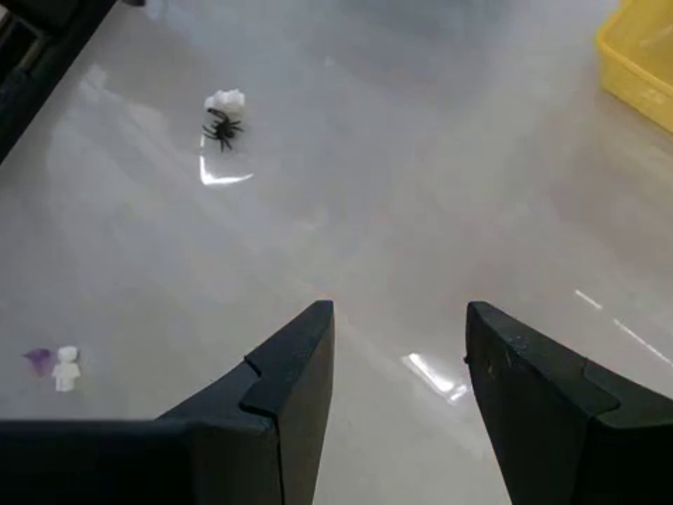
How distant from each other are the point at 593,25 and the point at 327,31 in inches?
7.62

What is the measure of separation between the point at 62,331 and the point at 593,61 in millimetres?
463

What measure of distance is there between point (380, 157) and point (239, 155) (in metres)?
0.115

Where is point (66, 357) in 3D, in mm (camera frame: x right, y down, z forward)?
(-222, 86, 389)

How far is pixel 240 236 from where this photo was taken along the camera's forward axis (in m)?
0.358

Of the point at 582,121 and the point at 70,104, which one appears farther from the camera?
the point at 70,104

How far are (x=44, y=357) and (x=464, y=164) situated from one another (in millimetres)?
379

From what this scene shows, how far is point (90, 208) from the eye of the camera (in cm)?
40.3

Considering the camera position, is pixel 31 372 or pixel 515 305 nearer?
pixel 515 305

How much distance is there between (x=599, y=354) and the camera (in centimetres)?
27.7

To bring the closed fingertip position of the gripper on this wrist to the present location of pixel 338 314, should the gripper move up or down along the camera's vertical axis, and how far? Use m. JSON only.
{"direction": "down", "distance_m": 0.027}

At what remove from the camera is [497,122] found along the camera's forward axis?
0.311 metres

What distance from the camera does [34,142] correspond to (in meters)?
0.428

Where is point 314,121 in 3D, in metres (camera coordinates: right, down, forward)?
(-0.016, -0.101, 0.351)

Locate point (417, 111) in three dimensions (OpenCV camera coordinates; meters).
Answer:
(0.059, -0.103, 0.328)

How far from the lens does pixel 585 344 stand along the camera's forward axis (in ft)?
0.918

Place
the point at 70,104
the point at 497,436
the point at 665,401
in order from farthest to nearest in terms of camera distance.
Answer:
the point at 70,104, the point at 497,436, the point at 665,401

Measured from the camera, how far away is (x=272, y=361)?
0.075 meters

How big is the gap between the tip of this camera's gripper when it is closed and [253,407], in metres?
0.055

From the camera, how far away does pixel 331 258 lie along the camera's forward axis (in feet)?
1.100

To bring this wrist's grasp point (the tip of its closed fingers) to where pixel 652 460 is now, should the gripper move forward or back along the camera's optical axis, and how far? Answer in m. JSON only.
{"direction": "back", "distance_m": 0.061}

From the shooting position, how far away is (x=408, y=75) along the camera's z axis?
333mm

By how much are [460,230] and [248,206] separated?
0.532 ft

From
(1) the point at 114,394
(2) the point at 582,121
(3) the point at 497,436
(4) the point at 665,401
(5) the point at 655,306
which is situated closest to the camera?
(4) the point at 665,401

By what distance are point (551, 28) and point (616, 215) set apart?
5.46 inches

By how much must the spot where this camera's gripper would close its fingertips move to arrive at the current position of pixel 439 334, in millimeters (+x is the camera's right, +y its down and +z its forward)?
(53, 38, 199)

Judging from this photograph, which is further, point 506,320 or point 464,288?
point 464,288
